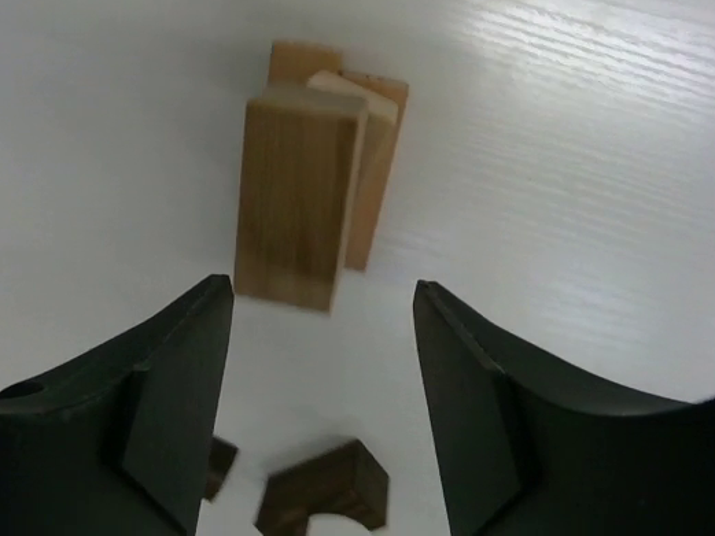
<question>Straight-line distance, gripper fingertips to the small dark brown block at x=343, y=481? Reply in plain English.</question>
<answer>Distance from the claw tips to the small dark brown block at x=343, y=481 is estimated at 14.3 centimeters.</answer>
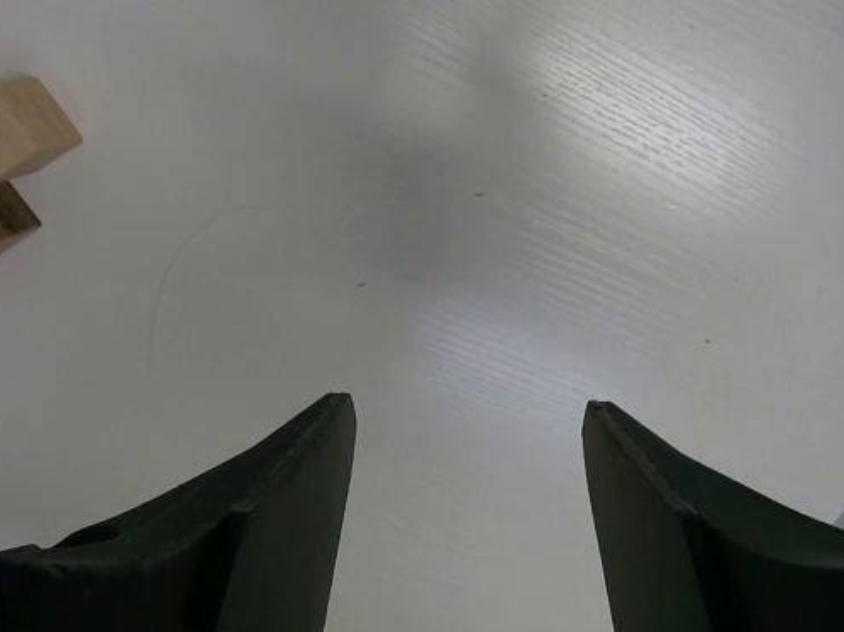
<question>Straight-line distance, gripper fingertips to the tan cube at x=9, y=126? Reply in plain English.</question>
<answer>Distance from the claw tips to the tan cube at x=9, y=126 is estimated at 22.6 centimeters.</answer>
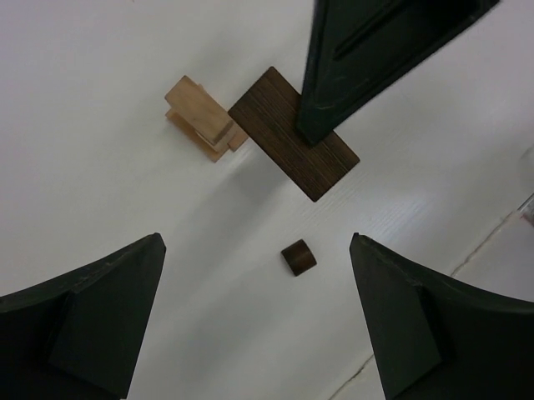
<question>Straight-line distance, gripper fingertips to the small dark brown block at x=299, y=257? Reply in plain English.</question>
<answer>Distance from the claw tips to the small dark brown block at x=299, y=257 is estimated at 22.8 centimeters.</answer>
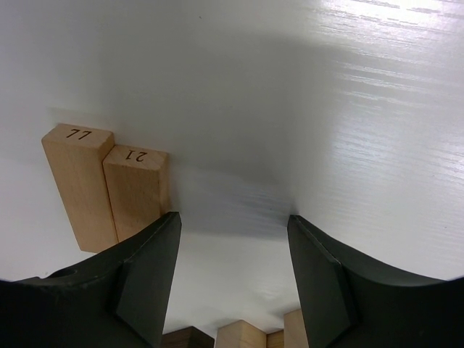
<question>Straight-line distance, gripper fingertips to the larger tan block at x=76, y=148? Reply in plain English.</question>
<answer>Distance from the claw tips to the larger tan block at x=76, y=148 is estimated at 7.9 centimeters.</answer>
